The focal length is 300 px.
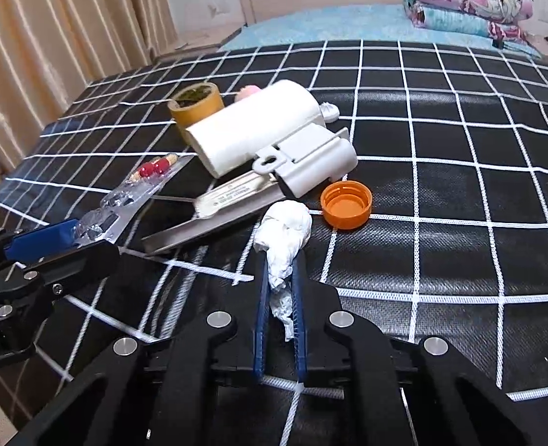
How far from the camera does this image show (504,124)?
0.189 m

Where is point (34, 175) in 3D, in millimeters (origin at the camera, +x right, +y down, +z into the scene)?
(-334, -54, 315)

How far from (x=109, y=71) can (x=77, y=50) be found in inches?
10.32

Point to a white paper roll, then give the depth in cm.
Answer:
[257, 128], 21.1 cm

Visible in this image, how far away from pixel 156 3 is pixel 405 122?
2.062m

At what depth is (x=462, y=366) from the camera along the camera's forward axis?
0.057 meters

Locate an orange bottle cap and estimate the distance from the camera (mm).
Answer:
(346, 205), 173 mm

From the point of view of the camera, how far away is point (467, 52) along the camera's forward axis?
270 mm

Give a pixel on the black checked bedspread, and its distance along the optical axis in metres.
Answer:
[482, 213], 0.152 metres

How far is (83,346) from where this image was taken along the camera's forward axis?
15.7cm

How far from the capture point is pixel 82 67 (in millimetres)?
1179

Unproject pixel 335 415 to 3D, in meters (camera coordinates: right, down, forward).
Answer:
(0.026, 0.087, 0.113)

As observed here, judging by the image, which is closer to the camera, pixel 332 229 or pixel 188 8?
pixel 332 229

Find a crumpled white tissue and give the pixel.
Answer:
(284, 235)

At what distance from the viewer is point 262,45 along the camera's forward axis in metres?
1.191

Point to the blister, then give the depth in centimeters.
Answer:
(125, 199), 16.9 centimeters

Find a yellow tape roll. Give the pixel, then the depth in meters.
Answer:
(196, 103), 0.243 meters

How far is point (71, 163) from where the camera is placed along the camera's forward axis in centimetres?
30.1

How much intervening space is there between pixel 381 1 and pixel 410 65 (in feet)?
5.340

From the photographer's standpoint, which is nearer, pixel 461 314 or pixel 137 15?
pixel 461 314

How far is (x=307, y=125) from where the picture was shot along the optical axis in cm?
20.8

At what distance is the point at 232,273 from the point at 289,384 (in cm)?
7.1
